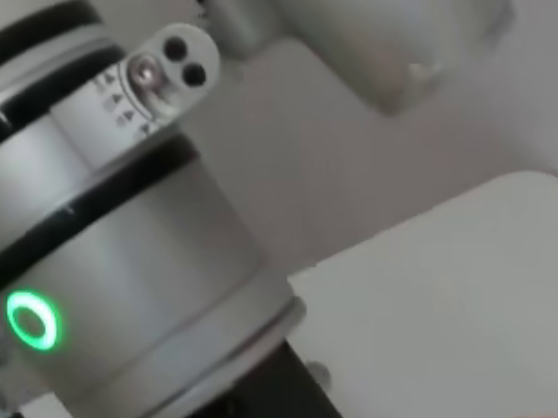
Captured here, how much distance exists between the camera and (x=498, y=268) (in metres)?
0.653

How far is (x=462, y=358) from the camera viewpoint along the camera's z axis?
1.904 ft

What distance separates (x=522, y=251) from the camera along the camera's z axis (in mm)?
663

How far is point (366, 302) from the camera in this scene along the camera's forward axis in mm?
658

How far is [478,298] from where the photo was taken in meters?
0.628

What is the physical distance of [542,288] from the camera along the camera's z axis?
62.2 centimetres
